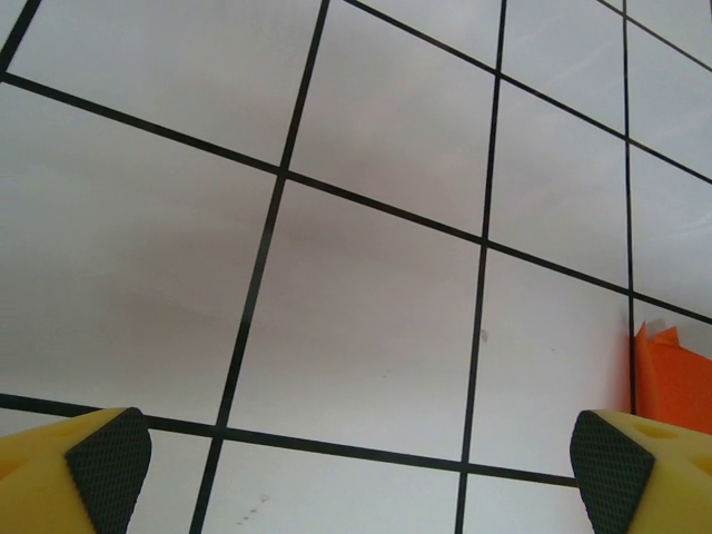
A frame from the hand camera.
Question: Looking at this photo, what's the depth of the spot at (x=349, y=69)? Measure in centimeters.
Answer: 20.2cm from the camera.

Question: Tell me how far it is between the spot at (x=673, y=276) and the spot at (x=349, y=69). Measure in centimeters.
Answer: I get 22.2cm.

Question: Please report the distance between the lens and the spot at (x=495, y=19). Measure in centimeters.
Answer: It's about 24.8cm away.

Question: What's the distance to the spot at (x=39, y=371) from the camera position? Measure in centimeters.
Answer: About 13.3cm.

Question: Which one is closer up, the spot at (x=616, y=510) or the spot at (x=279, y=191)?
Answer: The spot at (x=616, y=510) is closest.

Question: Tell me which of the spot at (x=673, y=276) and the spot at (x=419, y=376) is more distant from the lens.
Answer: Looks like the spot at (x=673, y=276).

